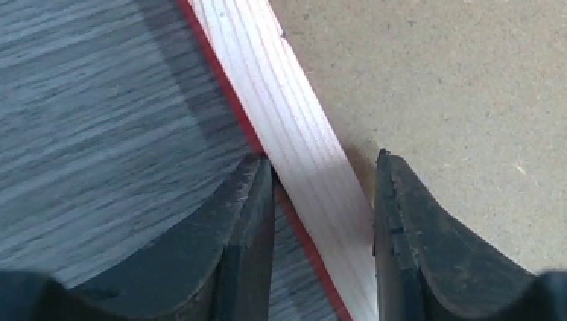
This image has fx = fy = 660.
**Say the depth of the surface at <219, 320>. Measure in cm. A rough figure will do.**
about 8 cm

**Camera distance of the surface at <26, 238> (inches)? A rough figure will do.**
about 6 in

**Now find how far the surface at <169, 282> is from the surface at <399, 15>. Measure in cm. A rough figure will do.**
about 10 cm

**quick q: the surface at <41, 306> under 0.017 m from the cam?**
no

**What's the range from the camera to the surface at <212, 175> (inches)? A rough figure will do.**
about 6 in

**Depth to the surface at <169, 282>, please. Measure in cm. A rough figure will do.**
about 8 cm

